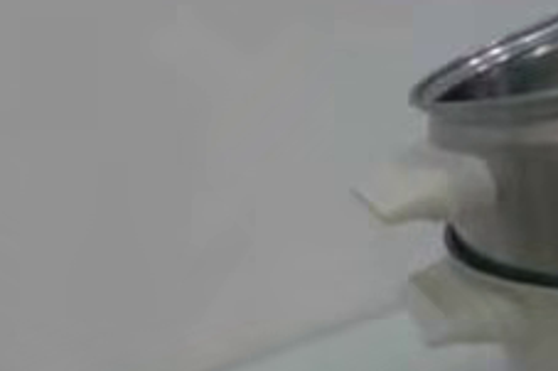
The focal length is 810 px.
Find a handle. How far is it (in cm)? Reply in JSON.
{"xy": [431, 185], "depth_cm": 33.9}
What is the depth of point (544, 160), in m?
0.295
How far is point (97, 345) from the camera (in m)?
0.726
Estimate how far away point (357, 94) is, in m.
0.650
